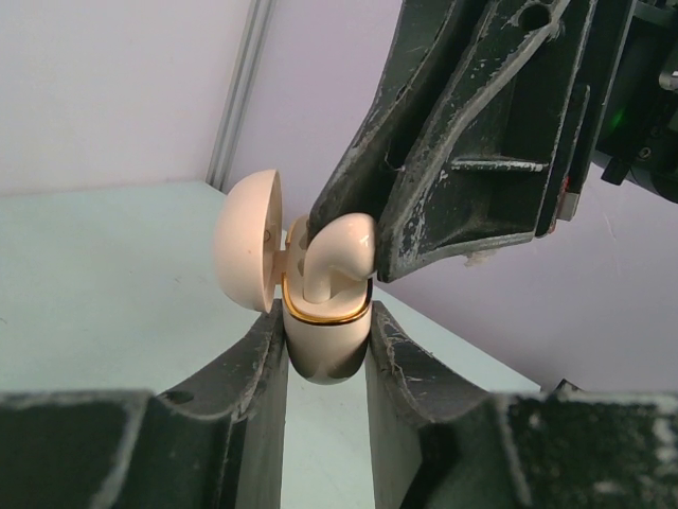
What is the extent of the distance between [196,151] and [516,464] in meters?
0.895

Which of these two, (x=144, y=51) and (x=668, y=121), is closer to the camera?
(x=668, y=121)

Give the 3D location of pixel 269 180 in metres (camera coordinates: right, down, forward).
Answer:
(-0.017, -0.018, 0.113)

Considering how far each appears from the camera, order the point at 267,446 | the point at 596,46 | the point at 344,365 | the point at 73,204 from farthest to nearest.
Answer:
the point at 73,204 > the point at 596,46 > the point at 344,365 > the point at 267,446

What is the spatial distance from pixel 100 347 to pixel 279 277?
1.280 ft

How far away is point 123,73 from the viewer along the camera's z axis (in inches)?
25.87

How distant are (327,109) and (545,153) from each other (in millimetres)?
690

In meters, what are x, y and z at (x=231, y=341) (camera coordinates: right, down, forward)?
(-0.119, 0.097, 0.505)

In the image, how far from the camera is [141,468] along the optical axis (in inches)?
1.46

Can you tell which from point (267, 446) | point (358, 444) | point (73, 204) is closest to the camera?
point (267, 446)

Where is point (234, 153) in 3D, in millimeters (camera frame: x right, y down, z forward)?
(-208, -202, 908)

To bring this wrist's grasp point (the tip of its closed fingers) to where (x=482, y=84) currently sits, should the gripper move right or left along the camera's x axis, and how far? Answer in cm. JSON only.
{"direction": "right", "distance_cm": 3.8}

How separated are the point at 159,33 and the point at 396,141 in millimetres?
689

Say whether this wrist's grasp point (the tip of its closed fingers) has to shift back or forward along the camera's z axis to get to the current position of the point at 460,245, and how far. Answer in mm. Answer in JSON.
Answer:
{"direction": "back", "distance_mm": 23}

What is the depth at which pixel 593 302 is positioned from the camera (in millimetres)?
649

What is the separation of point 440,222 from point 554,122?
52 millimetres

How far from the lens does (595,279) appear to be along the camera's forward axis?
64.1 cm

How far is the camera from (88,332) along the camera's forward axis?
44.2cm

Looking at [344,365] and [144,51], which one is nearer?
[344,365]

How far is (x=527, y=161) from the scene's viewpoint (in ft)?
0.450

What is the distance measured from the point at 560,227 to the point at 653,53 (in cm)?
47.7

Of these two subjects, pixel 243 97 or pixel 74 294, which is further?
pixel 243 97

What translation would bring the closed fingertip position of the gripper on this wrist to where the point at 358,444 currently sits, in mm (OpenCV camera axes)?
(21, 166, 289)

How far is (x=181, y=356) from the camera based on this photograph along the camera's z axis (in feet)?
1.503

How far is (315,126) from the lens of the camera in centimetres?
80.6

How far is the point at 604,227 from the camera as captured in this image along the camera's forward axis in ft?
2.040

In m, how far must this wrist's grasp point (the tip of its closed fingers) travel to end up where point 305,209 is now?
0.714
